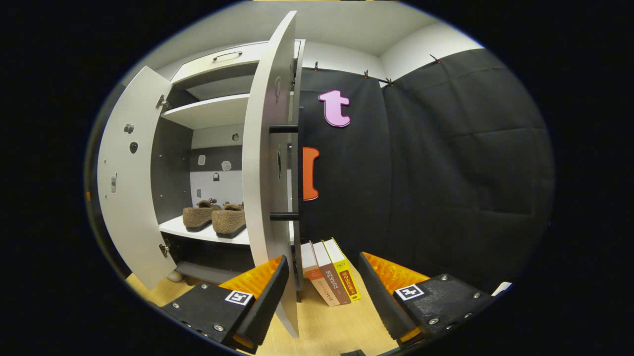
<question>Please report the distance between the lens and the surface at (308, 68). [cm]</question>
<answer>83.4 centimetres</answer>
<question>Is the surface at (355, 137) or is the surface at (189, 132) the farther one from the camera?</question>
<answer>the surface at (355, 137)</answer>
<question>Guess how far the surface at (234, 171) is from the lens. [cm]</question>
<answer>63.8 centimetres</answer>
